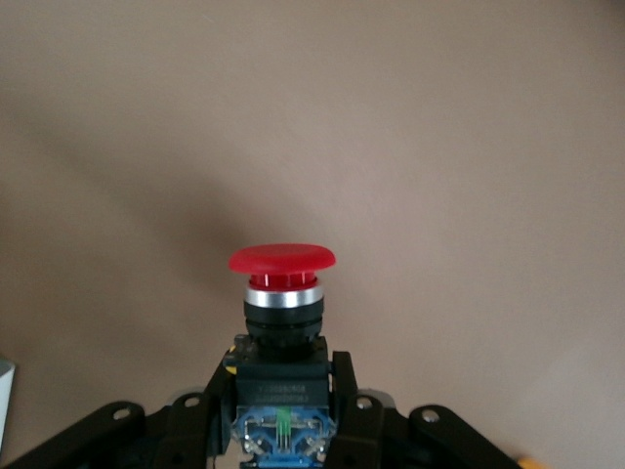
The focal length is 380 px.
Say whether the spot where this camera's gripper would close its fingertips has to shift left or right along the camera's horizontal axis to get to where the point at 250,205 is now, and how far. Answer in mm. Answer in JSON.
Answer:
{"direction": "left", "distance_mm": 43}

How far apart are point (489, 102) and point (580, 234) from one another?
0.15 metres

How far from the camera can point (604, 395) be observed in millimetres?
365

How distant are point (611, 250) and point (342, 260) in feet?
0.82

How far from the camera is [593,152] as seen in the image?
331 millimetres

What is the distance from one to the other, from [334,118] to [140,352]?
10.30 inches

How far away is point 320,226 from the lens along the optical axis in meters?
0.32

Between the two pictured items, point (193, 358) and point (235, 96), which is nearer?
point (235, 96)

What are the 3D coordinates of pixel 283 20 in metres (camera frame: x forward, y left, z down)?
(0.300, 0.025, -0.173)

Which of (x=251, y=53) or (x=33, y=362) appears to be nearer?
(x=251, y=53)

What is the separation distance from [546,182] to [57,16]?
42.4 cm

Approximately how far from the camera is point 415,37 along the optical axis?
1.011ft

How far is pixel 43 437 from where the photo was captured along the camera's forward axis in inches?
13.13

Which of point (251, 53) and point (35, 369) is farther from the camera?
point (35, 369)

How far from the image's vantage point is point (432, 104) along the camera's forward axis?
316mm

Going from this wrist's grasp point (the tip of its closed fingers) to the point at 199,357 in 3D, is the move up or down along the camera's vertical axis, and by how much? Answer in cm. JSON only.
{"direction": "down", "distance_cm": 4.7}

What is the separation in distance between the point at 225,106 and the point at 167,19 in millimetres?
79

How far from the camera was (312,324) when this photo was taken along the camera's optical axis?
0.459 feet

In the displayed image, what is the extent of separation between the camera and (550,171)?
0.33 meters

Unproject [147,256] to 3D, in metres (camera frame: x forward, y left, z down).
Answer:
(0.318, 0.141, 0.017)

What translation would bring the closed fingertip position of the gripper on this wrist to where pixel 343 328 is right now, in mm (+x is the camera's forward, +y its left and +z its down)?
(174, -36, 23)

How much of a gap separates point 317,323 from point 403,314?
216 millimetres

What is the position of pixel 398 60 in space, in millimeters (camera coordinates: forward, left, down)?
(310, -69, -145)

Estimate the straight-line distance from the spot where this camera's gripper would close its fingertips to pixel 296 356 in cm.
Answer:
3.1

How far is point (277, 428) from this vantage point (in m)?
0.13
